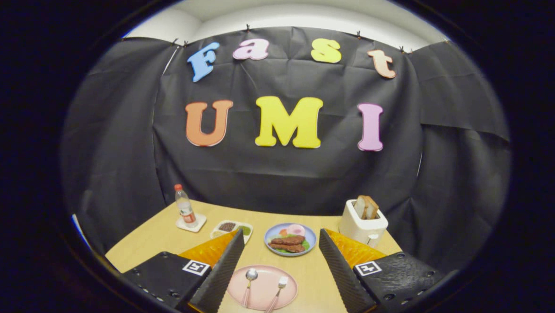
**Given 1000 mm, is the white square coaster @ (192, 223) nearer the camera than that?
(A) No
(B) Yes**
B

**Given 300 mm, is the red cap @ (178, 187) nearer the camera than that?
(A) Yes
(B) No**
B

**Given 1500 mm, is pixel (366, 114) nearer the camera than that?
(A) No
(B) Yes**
B

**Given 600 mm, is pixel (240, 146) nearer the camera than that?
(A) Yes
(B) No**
B

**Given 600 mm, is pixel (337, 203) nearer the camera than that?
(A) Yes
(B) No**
B

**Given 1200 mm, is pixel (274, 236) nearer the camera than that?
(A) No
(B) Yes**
B

